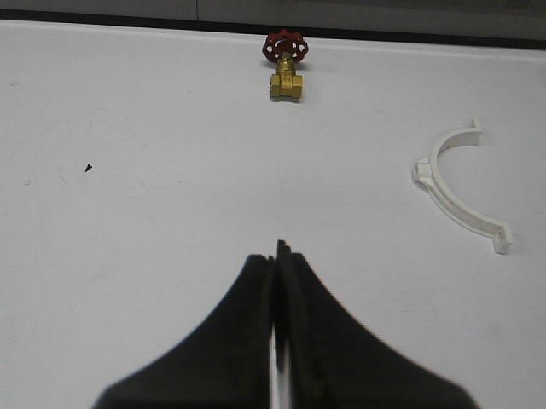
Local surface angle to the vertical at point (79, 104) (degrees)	90
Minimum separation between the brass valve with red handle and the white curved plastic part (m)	0.142
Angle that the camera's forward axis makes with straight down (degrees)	34
